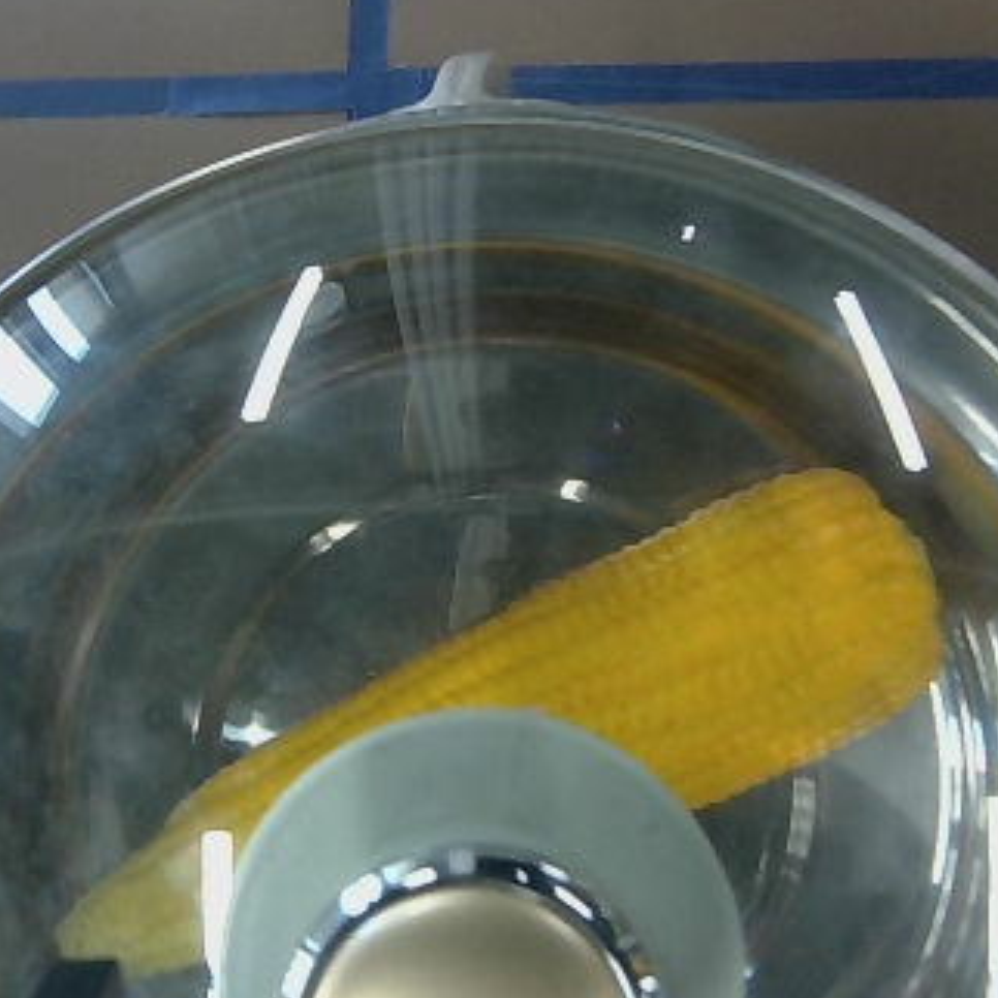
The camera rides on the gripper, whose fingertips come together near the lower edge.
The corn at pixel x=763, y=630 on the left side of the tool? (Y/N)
N
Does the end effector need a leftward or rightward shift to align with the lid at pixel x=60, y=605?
left
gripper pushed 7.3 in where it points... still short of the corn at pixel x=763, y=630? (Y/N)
N
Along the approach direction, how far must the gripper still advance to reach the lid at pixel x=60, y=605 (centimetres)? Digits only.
11.4
